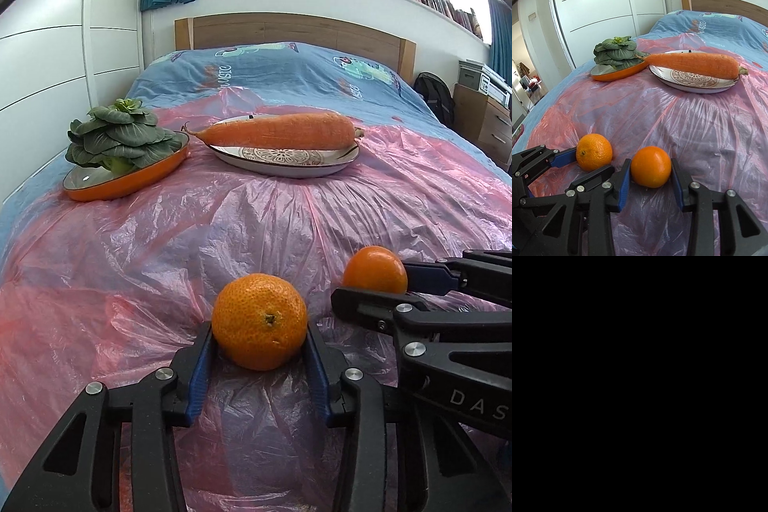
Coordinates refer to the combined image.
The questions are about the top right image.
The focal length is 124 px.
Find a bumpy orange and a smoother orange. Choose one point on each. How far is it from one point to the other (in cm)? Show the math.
Bumpy orange: pixel (593, 149), depth ≈ 11.4 cm
Smoother orange: pixel (651, 169), depth ≈ 9.2 cm
Gap across the image ≈ 5.9 cm
Depth gap = 11.4 - 9.2 = 2.2 cm
Distance = sqrt(gap across the image^2 + depth gap^2) = sqrt(5.9^2 + 2.2^2) = 6.3 cm
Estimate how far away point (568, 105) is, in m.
0.206
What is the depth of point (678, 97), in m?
0.170
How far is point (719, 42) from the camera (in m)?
0.411
